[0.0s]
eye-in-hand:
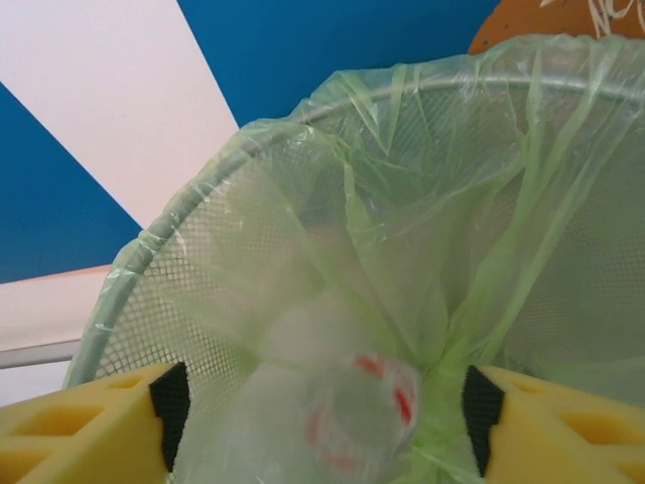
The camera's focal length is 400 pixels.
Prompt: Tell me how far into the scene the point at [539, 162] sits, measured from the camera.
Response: 19.1 centimetres

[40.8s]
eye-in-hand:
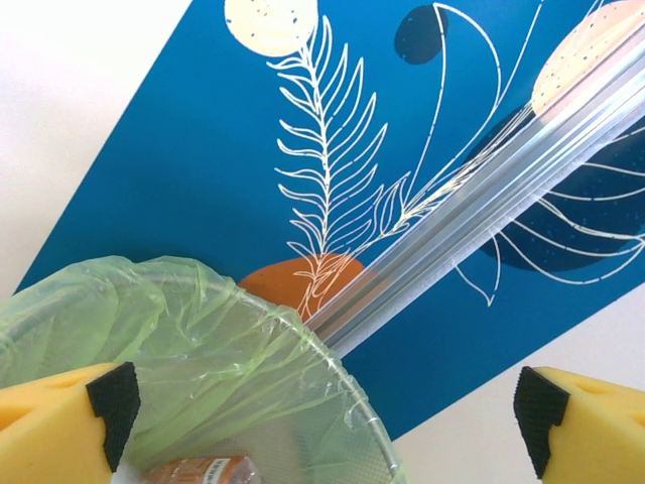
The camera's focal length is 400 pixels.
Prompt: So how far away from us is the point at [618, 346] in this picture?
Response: 26.2 centimetres

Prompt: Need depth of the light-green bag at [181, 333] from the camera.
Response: 27.1 centimetres

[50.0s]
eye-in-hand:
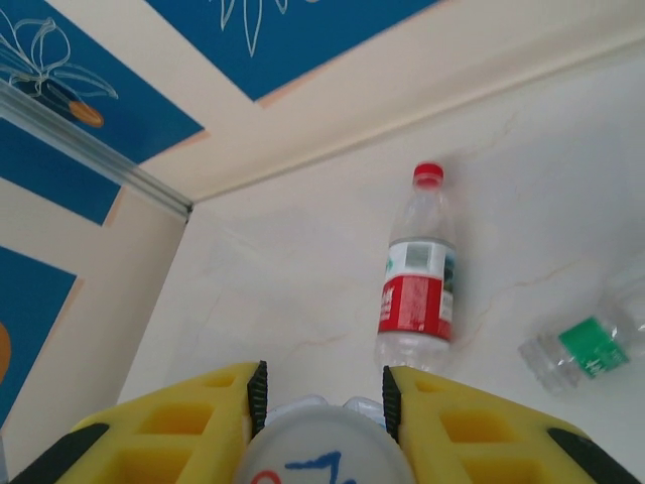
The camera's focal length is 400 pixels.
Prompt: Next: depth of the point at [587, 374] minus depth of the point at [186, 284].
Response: -46.6 centimetres

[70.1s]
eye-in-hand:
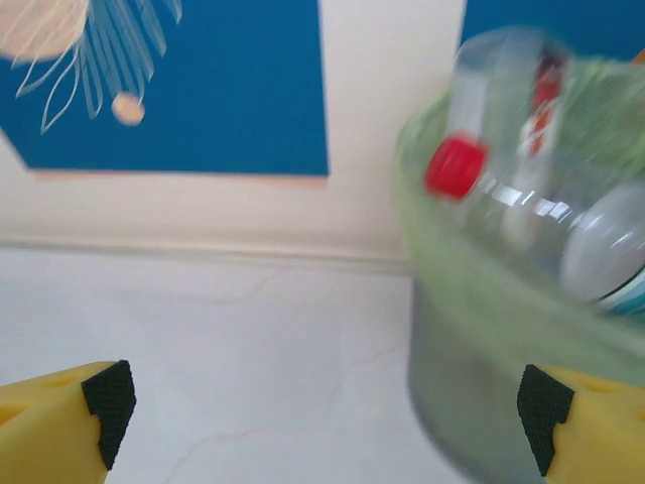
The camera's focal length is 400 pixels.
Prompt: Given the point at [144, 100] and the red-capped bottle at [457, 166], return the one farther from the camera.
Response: The point at [144, 100]

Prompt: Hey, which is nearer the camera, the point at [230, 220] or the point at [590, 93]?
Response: The point at [590, 93]

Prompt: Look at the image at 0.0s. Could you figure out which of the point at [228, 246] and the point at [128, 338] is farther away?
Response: The point at [228, 246]

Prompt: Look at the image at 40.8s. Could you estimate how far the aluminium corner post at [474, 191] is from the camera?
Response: 34.4 centimetres

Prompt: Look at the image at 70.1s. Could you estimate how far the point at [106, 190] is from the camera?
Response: 53.9 centimetres

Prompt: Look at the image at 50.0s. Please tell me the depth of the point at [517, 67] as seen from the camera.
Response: 44.7 centimetres

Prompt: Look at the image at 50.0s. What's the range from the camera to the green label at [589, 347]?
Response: 25.8 centimetres

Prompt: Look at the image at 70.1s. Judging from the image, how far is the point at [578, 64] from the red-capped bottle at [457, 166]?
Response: 19.4 centimetres

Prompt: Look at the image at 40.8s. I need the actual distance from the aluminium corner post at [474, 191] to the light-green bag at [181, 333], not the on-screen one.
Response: 26.3 centimetres

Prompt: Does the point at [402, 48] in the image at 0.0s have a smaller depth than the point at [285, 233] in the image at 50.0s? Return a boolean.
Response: True

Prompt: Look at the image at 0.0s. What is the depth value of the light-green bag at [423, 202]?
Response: 22.7 centimetres

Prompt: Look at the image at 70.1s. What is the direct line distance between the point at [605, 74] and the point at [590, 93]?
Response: 1.6 centimetres

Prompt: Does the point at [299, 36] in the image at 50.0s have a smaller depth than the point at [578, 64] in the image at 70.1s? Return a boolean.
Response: False

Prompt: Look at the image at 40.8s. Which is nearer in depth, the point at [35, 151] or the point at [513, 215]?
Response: The point at [35, 151]

